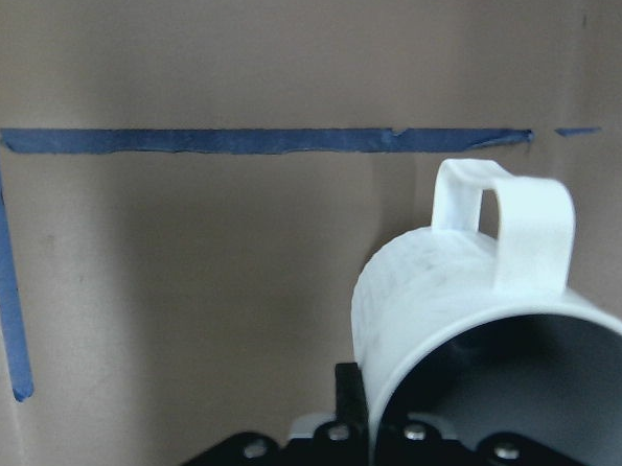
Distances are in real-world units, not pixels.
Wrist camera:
The vector from pixel (8, 257) to pixel (286, 259) has a length of 12 cm.
From the lens, pixel (503, 184) is about 14 cm away.
Pixel (364, 292) lies at roughly 20 cm from the camera.
The distance from the camera to pixel (286, 259) is 22 cm.
